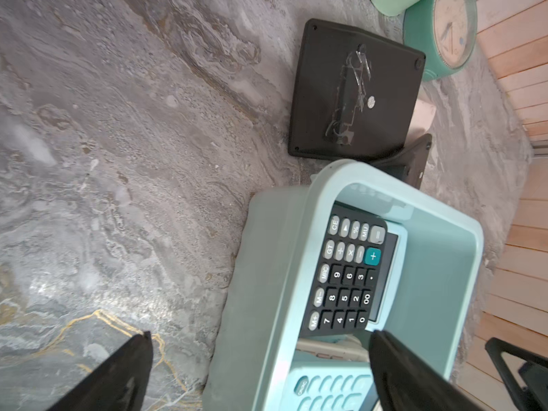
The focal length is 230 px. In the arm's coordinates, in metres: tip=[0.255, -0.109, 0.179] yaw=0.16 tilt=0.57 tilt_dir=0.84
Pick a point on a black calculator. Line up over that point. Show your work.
Black calculator: pixel (351, 269)
Where the gripper would land: (189, 243)
Error right in the picture ~ 0.139 m
Error up in the picture ~ -0.019 m
Picture right, in the arm's axes = (cos(yaw), sin(yaw)) = (cos(0.16), sin(0.16)) = (0.987, 0.159)
Picture up, in the arm's axes = (-sin(yaw), cos(yaw)) = (-0.159, 0.987)
Move = error right * picture right + error up * picture up = 0.139 * (0.987, 0.159) + (-0.019) * (-0.159, 0.987) = (0.140, 0.003) m
New position = tip + move = (0.255, -0.109) + (0.140, 0.003) = (0.395, -0.106) m
Length of the move = sqrt(0.140**2 + 0.003**2) = 0.140 m
Lined up already (within 0.02 m)? 0.140 >= 0.02, so no
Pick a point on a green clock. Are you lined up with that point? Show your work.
Green clock: pixel (440, 22)
Where the gripper would land: (189, 243)
Error right in the picture ~ 0.332 m
Error up in the picture ~ 0.261 m
Picture right, in the arm's axes = (cos(yaw), sin(yaw)) = (cos(0.16), sin(0.16)) = (0.987, 0.159)
Picture up, in the arm's axes = (-sin(yaw), cos(yaw)) = (-0.159, 0.987)
Move = error right * picture right + error up * picture up = 0.332 * (0.987, 0.159) + 0.261 * (-0.159, 0.987) = (0.286, 0.310) m
New position = tip + move = (0.255, -0.109) + (0.286, 0.310) = (0.541, 0.201) m
Length of the move = sqrt(0.286**2 + 0.310**2) = 0.422 m
Lined up (within 0.02 m)? 0.422 >= 0.02, so no
